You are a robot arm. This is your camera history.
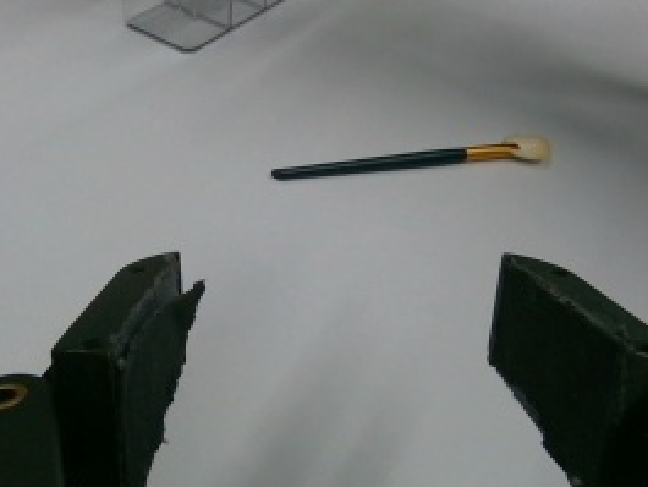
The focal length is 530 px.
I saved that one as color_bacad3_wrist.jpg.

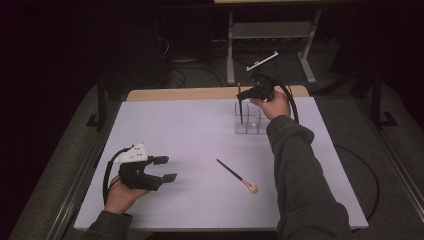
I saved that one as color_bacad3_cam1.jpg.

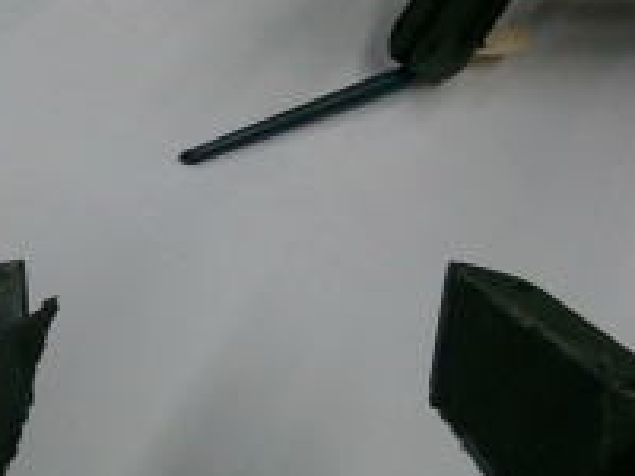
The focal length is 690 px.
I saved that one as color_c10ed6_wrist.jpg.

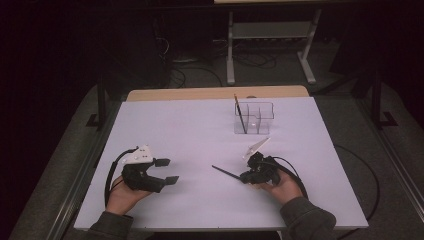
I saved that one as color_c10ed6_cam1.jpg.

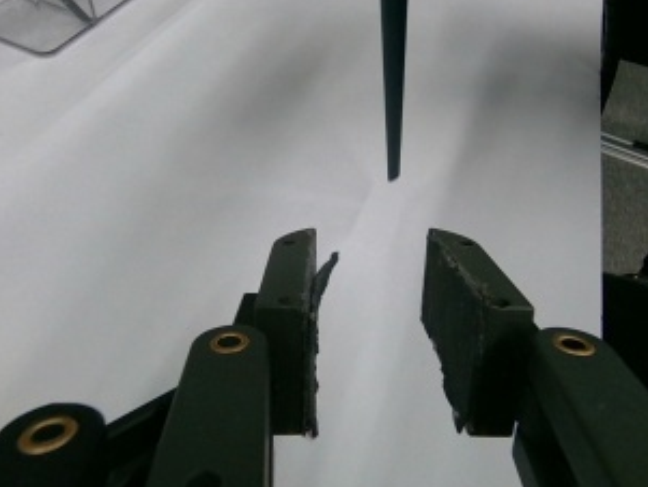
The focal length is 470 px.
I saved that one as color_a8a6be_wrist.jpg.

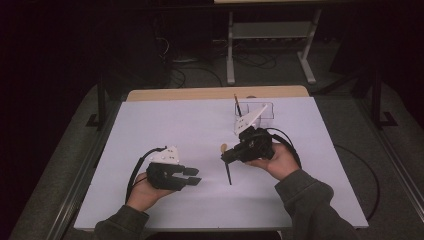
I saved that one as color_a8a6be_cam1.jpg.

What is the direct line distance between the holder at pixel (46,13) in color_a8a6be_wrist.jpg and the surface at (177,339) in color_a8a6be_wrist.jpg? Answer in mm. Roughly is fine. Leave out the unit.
230
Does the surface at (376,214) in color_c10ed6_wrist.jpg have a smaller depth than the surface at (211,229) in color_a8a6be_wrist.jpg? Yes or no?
No
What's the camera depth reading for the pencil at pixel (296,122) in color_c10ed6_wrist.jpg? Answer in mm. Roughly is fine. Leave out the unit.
262
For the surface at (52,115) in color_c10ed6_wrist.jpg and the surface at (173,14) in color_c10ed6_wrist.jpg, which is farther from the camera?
surface at (173,14) in color_c10ed6_wrist.jpg
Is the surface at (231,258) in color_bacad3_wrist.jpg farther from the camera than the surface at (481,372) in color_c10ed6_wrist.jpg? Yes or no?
Yes
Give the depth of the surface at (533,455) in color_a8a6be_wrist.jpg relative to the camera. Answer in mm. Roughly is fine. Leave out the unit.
70
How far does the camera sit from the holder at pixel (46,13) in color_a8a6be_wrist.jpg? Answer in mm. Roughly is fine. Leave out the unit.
281
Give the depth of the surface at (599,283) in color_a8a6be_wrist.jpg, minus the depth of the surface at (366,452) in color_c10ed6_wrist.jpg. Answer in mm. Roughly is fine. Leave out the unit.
32
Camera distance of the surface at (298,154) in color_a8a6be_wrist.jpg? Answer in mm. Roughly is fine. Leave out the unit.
245
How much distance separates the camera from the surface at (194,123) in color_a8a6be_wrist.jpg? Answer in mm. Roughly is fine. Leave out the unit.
248
